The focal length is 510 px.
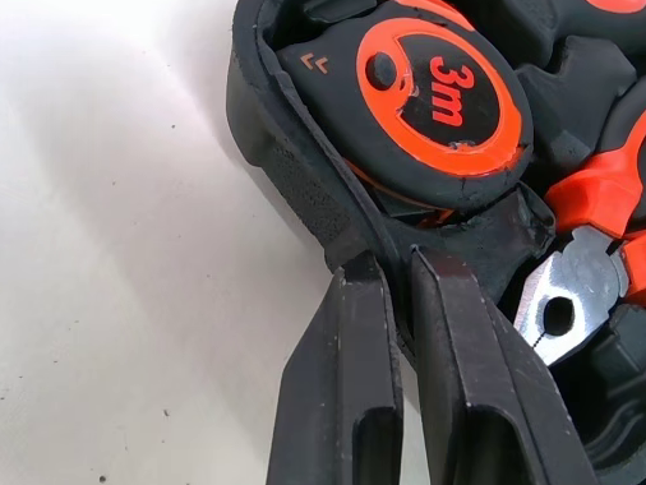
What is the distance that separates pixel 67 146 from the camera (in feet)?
0.394

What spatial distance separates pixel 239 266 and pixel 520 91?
0.255ft

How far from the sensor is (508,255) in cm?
10.3

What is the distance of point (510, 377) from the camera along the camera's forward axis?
6.0 cm

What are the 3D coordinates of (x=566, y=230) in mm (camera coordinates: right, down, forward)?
(54, -3, 109)

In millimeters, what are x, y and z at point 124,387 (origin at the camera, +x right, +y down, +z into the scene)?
(-43, 31, 111)

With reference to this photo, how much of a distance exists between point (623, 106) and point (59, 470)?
0.499ft

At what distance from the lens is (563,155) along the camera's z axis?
0.117 m

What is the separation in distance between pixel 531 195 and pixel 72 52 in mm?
115

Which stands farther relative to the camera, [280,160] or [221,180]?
[221,180]

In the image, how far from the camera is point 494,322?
2.69 inches

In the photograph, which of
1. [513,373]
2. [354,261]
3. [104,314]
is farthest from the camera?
[104,314]

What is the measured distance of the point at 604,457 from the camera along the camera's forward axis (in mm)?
96

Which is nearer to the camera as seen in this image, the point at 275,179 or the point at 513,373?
the point at 513,373

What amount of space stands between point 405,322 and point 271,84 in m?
0.049

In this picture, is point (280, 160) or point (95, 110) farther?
point (95, 110)

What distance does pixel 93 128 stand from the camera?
0.123 metres

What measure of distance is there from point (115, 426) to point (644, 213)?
0.440ft

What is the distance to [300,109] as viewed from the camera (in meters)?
0.090

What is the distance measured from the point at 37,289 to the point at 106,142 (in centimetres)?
3.7

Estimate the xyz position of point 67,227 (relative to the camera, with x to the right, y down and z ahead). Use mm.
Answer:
(-57, -3, 116)

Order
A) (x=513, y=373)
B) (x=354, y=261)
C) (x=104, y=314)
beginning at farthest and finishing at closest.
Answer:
(x=104, y=314) → (x=354, y=261) → (x=513, y=373)

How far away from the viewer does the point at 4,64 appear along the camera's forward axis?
0.398 feet
